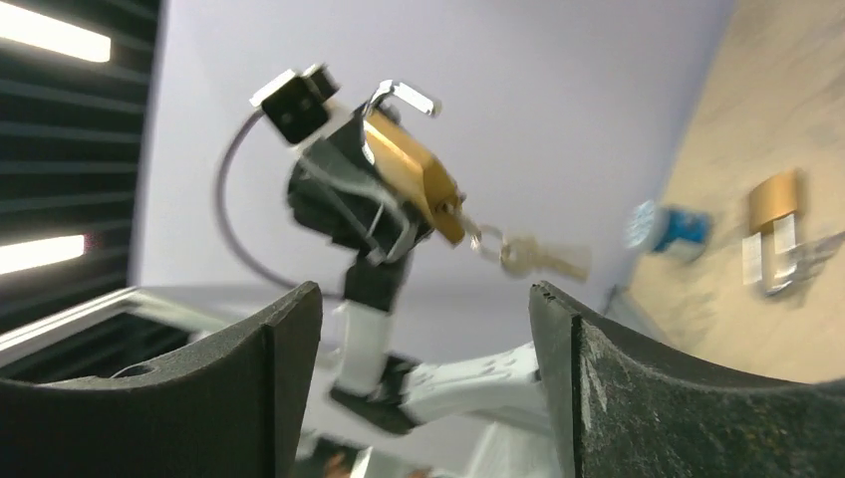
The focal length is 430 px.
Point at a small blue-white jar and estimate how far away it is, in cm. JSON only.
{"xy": [667, 229], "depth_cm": 51.4}
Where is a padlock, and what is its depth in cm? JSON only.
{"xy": [775, 198], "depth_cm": 37.9}
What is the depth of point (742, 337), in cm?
39.3
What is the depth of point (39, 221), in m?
2.23
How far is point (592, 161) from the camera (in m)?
0.72
